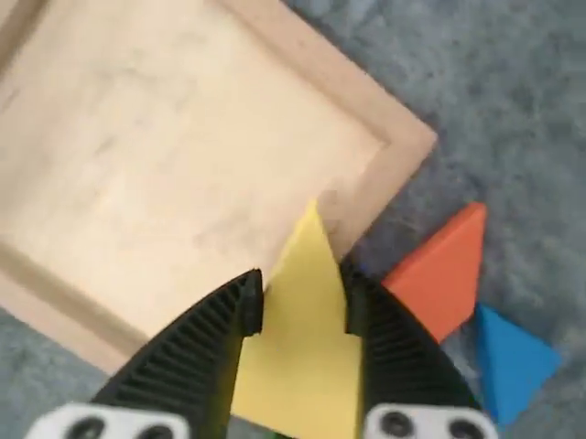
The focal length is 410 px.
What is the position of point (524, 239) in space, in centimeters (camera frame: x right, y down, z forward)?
(7.2, 0.6, 13.5)

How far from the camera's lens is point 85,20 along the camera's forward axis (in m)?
0.117

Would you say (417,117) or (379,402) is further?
(417,117)

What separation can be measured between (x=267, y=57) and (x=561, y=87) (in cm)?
9.0

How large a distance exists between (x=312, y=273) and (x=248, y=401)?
46 millimetres

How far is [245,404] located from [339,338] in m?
0.036

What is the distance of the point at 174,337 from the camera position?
0.093 meters

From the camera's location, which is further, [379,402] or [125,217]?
[125,217]

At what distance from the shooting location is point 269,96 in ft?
0.400

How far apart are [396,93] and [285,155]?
0.039 metres

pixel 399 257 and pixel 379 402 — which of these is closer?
pixel 379 402

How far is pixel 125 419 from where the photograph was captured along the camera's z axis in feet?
0.230

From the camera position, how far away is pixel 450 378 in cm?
8.7

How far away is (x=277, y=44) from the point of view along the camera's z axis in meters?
0.114

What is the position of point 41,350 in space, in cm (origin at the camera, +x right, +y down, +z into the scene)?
(-8.7, 4.4, 13.8)

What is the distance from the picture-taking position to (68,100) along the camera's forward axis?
0.121 metres

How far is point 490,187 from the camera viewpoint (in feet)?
0.432
